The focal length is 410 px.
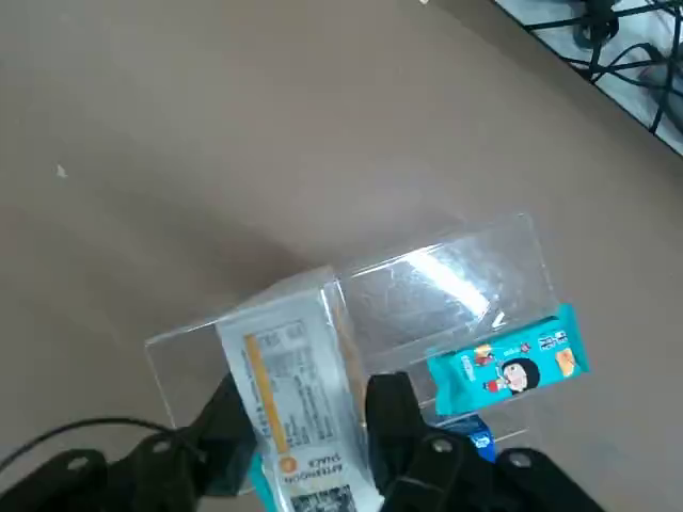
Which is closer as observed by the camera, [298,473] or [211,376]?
[298,473]

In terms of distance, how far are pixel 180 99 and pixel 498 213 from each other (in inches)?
13.99

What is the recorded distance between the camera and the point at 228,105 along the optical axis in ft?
1.405

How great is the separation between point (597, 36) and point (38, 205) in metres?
0.608

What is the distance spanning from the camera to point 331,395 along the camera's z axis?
0.425 ft

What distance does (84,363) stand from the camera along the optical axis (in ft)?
1.441

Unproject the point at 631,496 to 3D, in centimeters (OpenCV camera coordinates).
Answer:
(32.1, 26.5, 45.9)

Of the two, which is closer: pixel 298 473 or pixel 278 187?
pixel 298 473

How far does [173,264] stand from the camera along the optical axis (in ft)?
1.429

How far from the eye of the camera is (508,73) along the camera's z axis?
433 millimetres

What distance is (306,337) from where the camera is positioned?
128mm

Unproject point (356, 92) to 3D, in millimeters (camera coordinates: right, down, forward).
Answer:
(13, -176, 431)

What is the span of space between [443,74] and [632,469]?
19.03 inches

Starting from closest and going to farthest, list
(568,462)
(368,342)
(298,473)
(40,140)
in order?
1. (298,473)
2. (368,342)
3. (40,140)
4. (568,462)

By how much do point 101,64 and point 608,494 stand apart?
72.0cm

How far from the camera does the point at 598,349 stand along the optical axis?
0.450 metres

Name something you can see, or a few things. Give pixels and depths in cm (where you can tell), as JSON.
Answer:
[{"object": "cookies", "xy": [292, 400], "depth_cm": 12.9}, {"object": "clear rack", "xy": [448, 284]}]

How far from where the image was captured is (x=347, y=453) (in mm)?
130
